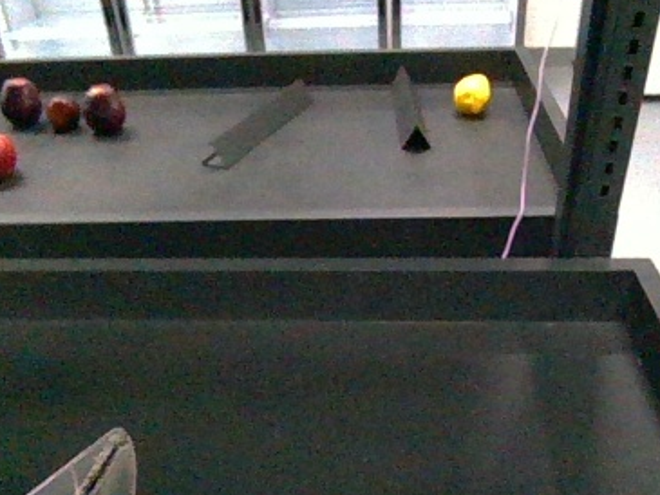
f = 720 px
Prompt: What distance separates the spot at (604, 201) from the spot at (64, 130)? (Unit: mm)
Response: It comes to 1020 mm.

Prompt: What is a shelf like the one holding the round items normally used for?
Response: A shelf is normally used for storing or displaying things.

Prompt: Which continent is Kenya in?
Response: Kenya is in Africa.

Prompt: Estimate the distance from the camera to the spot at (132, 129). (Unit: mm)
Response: 1389 mm or so.

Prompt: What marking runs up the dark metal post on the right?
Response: A column of small slots

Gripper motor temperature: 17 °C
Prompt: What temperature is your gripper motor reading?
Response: My gripper motor is reading 17 °C.

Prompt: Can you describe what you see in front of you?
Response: I see two dark, tray-like surfaces, with the nearer one looking empty. The farther one holds some reddish round items on the left, two long dark angled pieces in the middle and a yellow round item on the right. Behind it is a bright background, and a thin pinkish cord hangs near a dark post.

